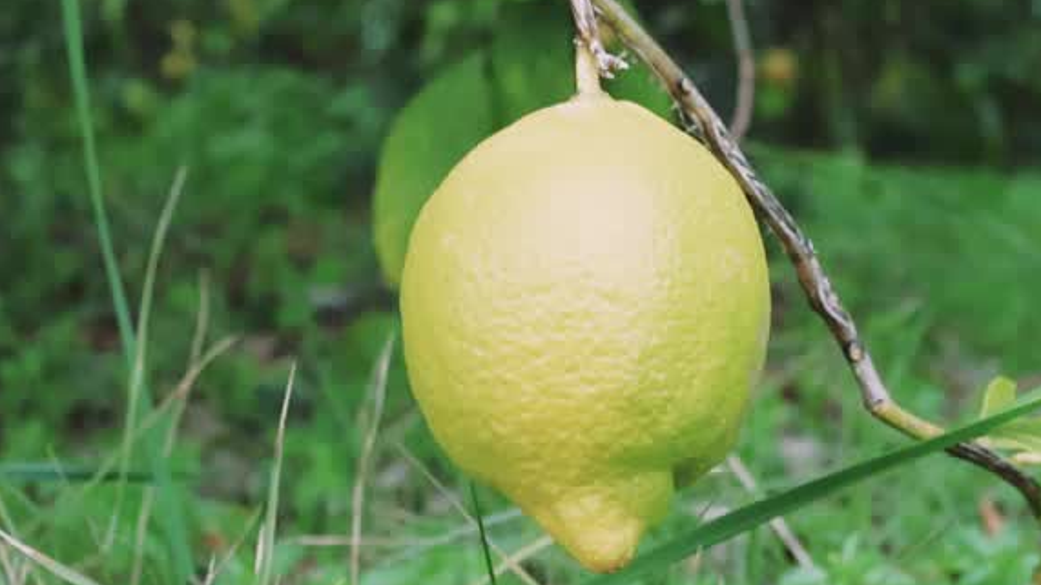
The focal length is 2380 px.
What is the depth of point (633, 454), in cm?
42.5
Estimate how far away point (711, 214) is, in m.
0.425
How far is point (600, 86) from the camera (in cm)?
44.4
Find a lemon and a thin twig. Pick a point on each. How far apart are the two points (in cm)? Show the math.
Lemon: at (586, 319), depth ≈ 41.4 cm
Thin twig: at (803, 257), depth ≈ 44.9 cm
Offset in the image plane ≈ 4.1 cm
Depth offset = 44.9 − 41.4 = 3.5 cm
Distance = √(offset in the image plane² + depth offset²) = √(4.1² + 3.5²) = 5.4 cm
